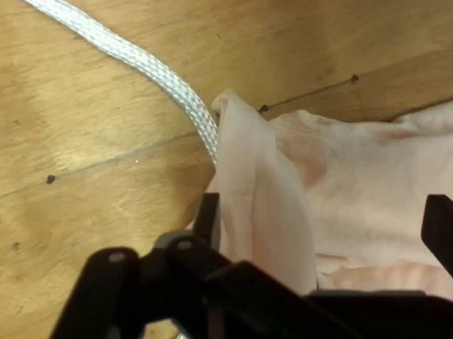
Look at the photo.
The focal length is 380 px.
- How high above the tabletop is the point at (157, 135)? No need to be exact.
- It's 0 inches up.
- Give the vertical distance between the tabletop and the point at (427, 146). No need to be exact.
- Its height is 1 inch.
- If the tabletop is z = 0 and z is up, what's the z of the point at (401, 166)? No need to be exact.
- It's 1 inch up.
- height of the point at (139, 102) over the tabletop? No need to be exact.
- It's 0 inches up.
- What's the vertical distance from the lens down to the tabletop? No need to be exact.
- It's 10 inches up.
